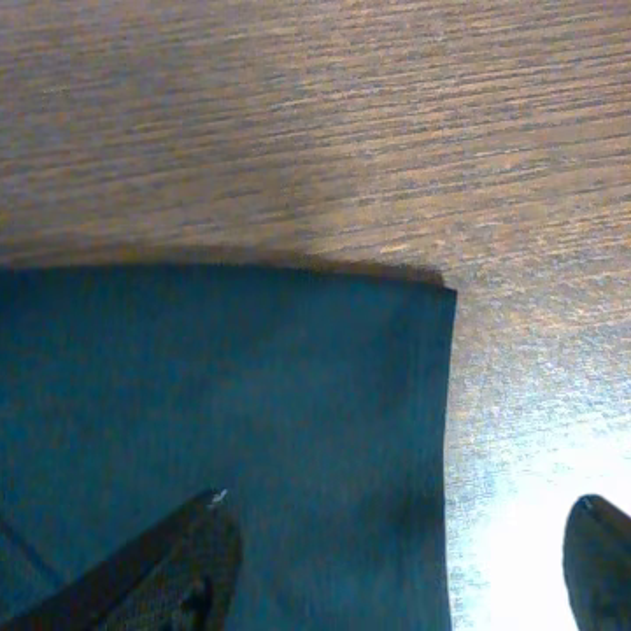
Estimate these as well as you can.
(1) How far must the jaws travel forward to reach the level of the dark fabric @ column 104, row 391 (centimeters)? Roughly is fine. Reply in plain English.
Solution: That'd be 7 centimeters.
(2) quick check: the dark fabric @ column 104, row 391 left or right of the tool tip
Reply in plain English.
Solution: I'd say left.
